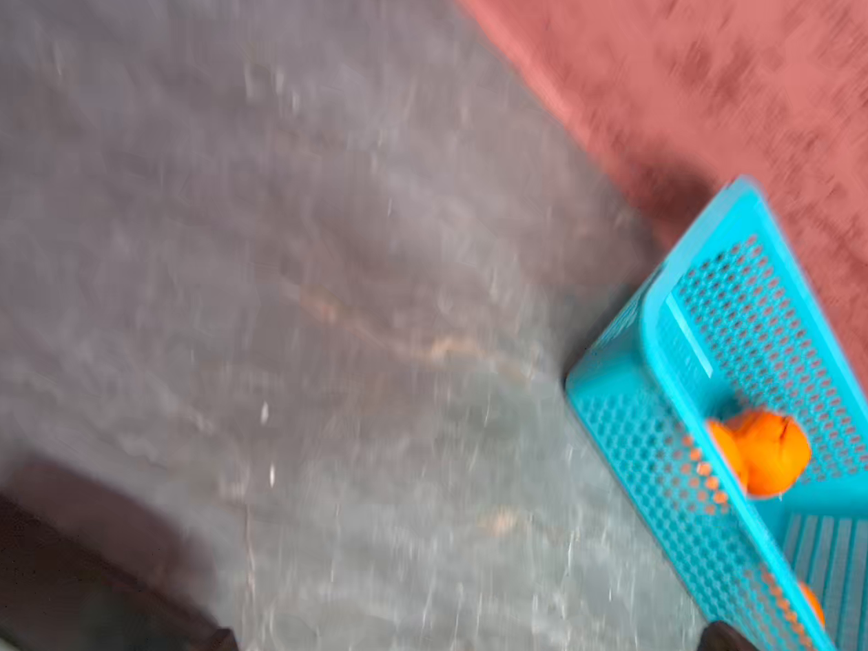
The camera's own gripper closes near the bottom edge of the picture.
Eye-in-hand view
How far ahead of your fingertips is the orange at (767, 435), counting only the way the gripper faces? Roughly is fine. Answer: approx. 0.29 metres
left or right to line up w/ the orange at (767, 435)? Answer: right
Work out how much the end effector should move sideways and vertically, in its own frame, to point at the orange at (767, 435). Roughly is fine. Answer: 0.27 metres right and 0.14 metres down
